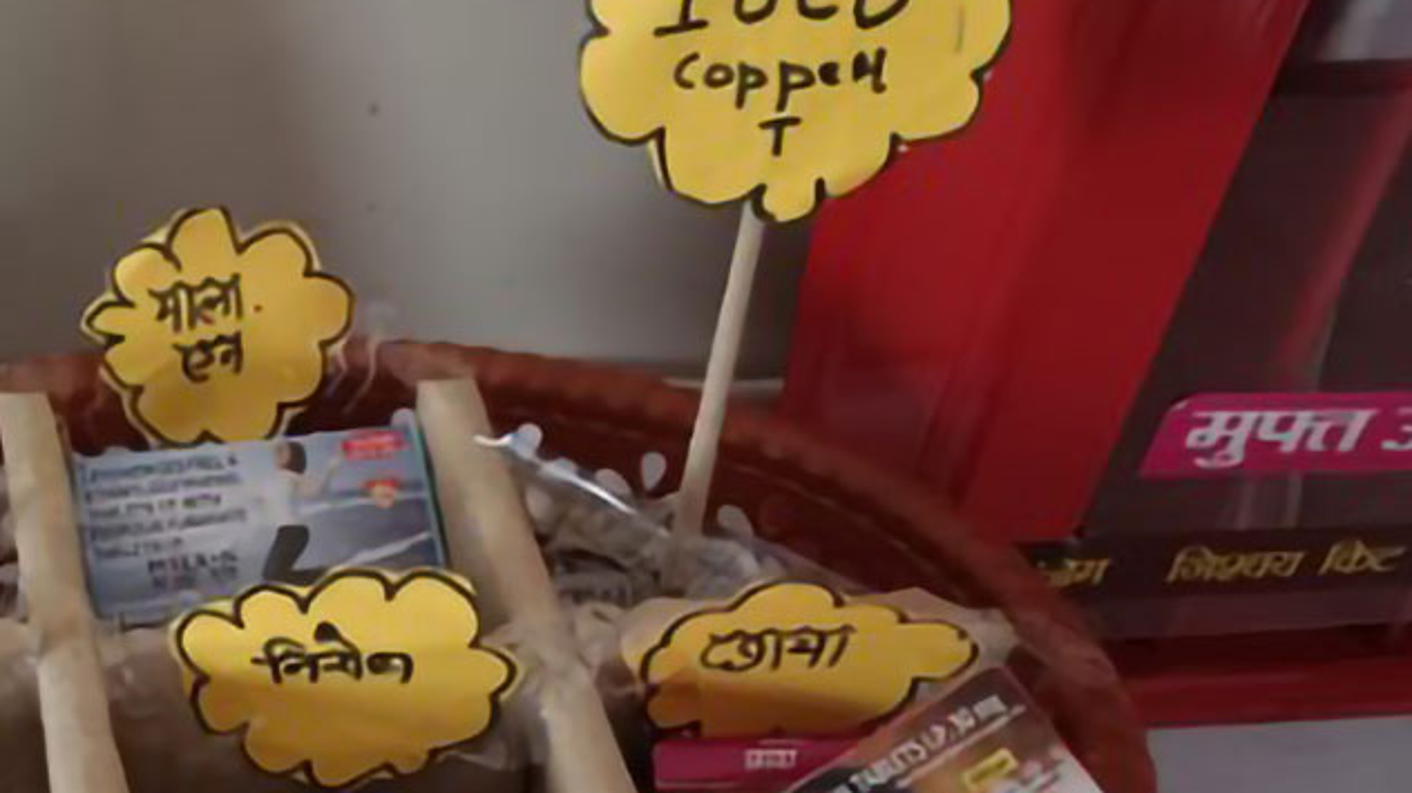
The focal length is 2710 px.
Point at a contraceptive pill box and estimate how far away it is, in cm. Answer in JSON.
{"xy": [251, 519], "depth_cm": 71.5}
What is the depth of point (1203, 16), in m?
0.68
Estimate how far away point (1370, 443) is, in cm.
77.2
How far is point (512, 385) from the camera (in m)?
0.78
